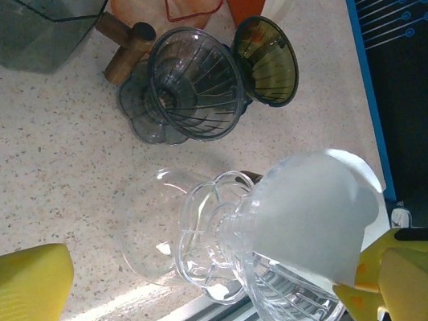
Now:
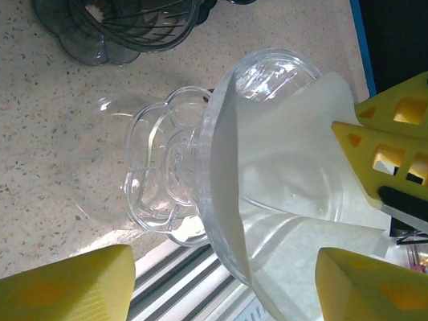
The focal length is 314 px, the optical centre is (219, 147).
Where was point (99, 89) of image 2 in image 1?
[153, 162]
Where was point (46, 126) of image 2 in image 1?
[110, 188]
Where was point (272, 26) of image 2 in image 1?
[298, 120]
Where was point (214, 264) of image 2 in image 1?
out of view
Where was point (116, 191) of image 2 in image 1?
[154, 249]
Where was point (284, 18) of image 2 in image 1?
[309, 114]
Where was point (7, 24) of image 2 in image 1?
[98, 108]
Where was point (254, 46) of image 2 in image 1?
[281, 136]
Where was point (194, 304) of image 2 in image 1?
out of view
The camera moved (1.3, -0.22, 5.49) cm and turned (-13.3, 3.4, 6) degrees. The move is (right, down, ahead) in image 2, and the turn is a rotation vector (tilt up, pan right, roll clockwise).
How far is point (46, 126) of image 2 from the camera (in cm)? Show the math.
Same point in image 1: (110, 188)
Lens distortion: small
Corrected for the turn = (110, 188) rotated by (13.3, -3.4, -6) degrees = (91, 127)
Disparity in x = 91 − 46 = 45 px
Pixels from centre = 91 − 219 = -128 px
Depth = (focal length × move right − pixels from centre × move ahead) ÷ disparity = (314 × 1.3 − (-128) × 5.49) ÷ 45 = (408.2 − (-702.72)) ÷ 45 = 1110.92 ÷ 45 = 24.7 cm
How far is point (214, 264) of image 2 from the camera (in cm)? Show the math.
Same point in image 1: out of view, so can't triangulate
Depth ≈ 35.0 cm
